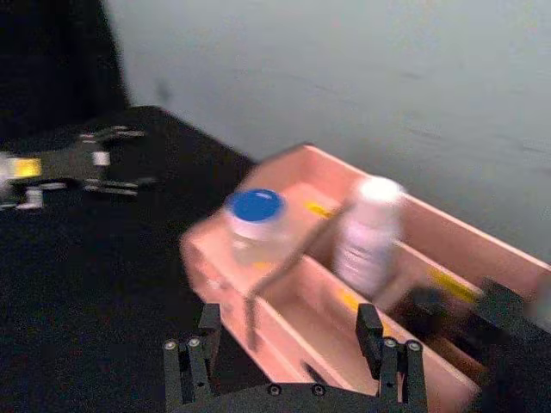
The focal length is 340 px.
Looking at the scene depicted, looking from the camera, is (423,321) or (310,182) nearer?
(423,321)

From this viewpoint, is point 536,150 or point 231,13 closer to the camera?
point 536,150

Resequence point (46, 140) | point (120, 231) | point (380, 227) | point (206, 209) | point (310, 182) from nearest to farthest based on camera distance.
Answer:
point (380, 227)
point (310, 182)
point (120, 231)
point (206, 209)
point (46, 140)

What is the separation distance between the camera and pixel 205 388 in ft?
0.377

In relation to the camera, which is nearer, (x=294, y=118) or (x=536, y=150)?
(x=536, y=150)

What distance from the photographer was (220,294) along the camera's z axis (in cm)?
37.7

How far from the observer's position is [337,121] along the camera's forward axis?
47.3 cm

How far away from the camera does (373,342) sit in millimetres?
142

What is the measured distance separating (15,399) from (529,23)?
1.856ft

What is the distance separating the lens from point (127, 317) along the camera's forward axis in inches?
15.12

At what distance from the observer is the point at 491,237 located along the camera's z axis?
11.37 inches

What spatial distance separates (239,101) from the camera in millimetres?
617

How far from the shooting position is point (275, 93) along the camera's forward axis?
1.773 ft

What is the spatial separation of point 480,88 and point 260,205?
0.242 meters

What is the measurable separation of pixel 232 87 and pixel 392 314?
480 millimetres

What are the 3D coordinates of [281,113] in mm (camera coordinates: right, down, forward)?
(14, -152, 549)

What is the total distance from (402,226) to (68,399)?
0.367m

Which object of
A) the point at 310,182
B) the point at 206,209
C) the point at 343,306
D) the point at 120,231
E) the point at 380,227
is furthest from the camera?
the point at 206,209

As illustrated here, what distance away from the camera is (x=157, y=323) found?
1.240ft

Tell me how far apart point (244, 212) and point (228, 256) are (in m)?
0.061

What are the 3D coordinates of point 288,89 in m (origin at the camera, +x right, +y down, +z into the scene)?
(0.023, -0.178, 0.514)

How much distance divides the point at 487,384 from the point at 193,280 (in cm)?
29.7

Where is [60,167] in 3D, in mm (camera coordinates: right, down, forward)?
(-242, -45, 383)
